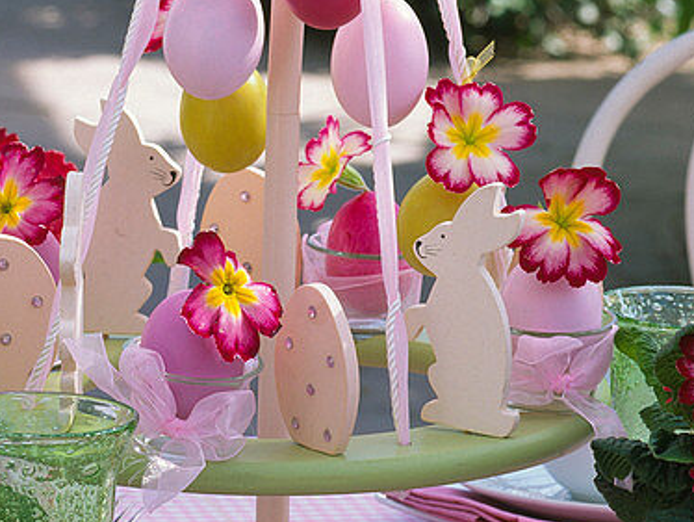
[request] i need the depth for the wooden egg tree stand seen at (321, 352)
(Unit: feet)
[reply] 4.6 ft
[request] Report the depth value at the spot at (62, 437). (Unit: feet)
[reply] 4.3 ft
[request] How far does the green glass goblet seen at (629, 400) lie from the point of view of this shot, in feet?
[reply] 5.0 ft
